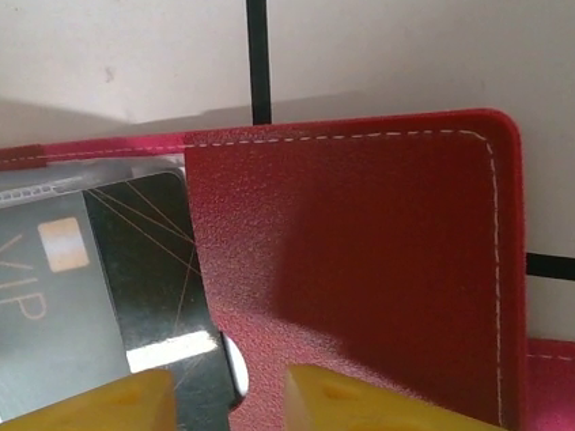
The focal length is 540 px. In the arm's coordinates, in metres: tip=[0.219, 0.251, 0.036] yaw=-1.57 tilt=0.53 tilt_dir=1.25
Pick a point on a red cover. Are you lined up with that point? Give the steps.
Red cover: at (360, 239)
Spot straight below the gripper: (273, 341)
Gap right in the picture ≈ 0.016 m
Gap up in the picture ≈ 0.025 m
Picture right, in the arm's axes = (cos(yaw), sin(yaw)) = (cos(-1.57), sin(-1.57)) = (0.001, -1.000)
Picture up, in the arm's axes = (-sin(yaw), cos(yaw)) = (1.000, 0.001)
Move = gap right × picture right + gap up × picture up = 0.016 × (0.001, -1.000) + 0.025 × (1.000, 0.001) = (0.025, -0.016) m
Target = tip + move = (0.219, 0.251) + (0.025, -0.016) = (0.244, 0.235) m
Distance to move = √(0.025² + (-0.016)²) = 0.030 m
Lined up (within 0.02 m)? 0.030 ≥ 0.02, so no
